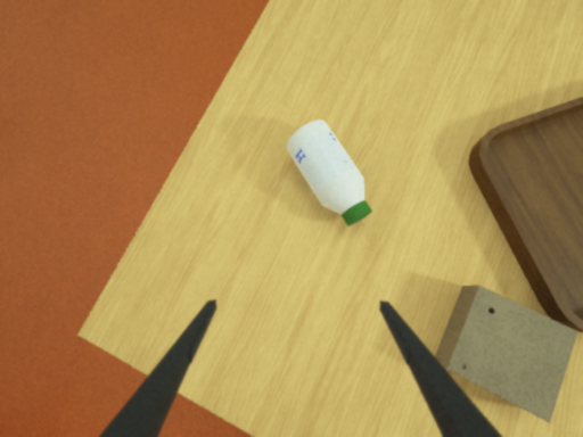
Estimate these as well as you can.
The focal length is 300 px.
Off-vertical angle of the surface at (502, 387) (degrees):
90
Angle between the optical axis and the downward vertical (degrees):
14
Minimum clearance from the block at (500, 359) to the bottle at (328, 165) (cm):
12.1
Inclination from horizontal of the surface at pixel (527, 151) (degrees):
0
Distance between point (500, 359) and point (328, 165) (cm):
23.7
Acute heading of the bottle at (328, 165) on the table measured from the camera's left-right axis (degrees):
60
